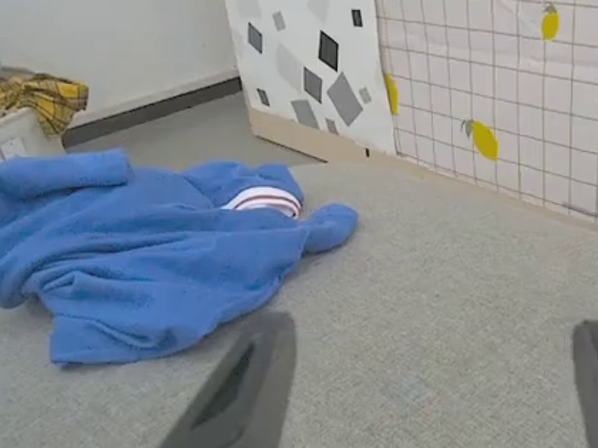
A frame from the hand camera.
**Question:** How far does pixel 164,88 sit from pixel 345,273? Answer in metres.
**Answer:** About 1.841m

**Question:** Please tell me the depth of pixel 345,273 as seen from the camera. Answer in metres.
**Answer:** About 0.437m

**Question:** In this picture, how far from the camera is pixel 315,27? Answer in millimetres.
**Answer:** About 1442mm

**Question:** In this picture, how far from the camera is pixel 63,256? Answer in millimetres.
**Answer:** About 429mm

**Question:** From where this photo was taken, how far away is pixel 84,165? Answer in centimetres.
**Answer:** About 47.2cm

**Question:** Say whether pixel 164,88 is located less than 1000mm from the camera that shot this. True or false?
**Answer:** False

